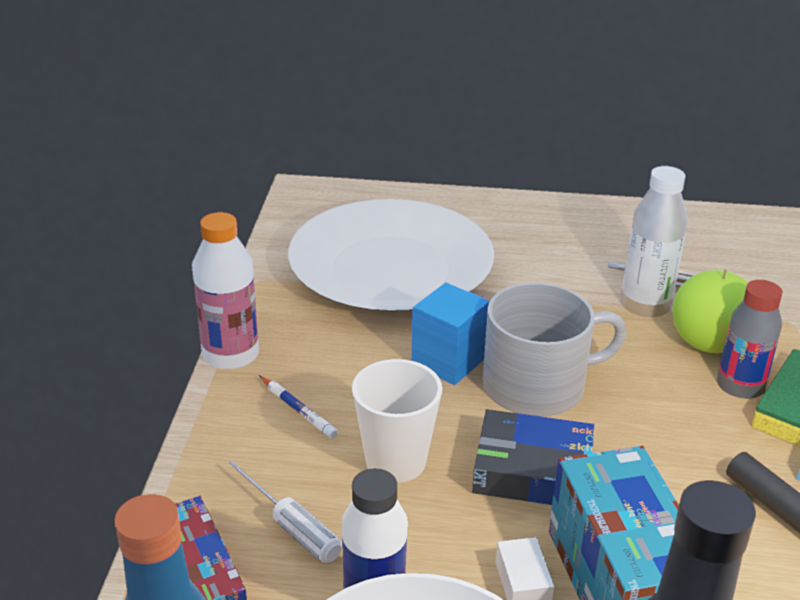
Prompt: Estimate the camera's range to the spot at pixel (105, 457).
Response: 69.8 inches

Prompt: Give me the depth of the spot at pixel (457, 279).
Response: 43.1 inches

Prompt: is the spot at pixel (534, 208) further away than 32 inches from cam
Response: Yep

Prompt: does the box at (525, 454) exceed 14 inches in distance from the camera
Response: Yep

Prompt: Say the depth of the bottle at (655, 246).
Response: 40.0 inches

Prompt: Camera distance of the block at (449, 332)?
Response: 37.2 inches

